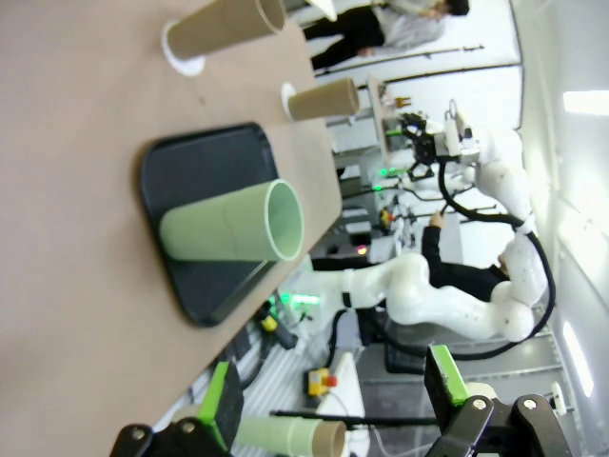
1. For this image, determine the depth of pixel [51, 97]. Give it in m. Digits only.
0.26
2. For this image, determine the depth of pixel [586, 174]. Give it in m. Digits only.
2.63
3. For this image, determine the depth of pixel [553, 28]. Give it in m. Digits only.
2.56
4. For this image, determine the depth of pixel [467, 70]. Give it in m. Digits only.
3.08
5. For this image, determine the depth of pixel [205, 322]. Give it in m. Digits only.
0.45
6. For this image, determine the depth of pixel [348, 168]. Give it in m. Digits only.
2.69
